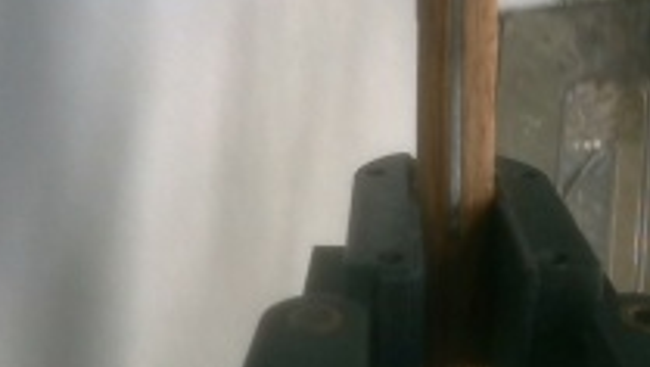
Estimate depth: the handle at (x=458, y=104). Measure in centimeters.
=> I'd say 8.6 centimeters.
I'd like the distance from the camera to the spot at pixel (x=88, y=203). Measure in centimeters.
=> 11.8 centimeters or so.
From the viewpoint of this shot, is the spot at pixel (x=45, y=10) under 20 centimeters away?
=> Yes
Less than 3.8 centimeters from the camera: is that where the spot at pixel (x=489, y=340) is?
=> No
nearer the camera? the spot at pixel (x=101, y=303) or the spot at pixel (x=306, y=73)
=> The spot at pixel (x=101, y=303) is closer.
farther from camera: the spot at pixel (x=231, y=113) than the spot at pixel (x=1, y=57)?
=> Yes
